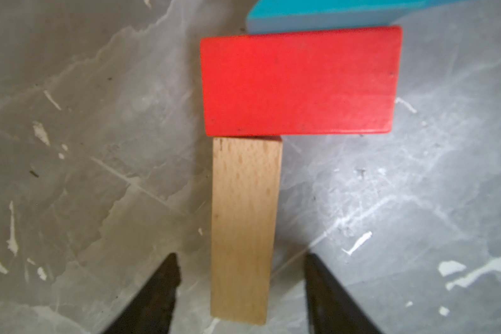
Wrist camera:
| sideways alignment to the red block near x=300, y=82 | right by 0.8 inches |
| forward distance from the jaw tips along the approach axis to the red block near x=300, y=82 | 0.2 inches |
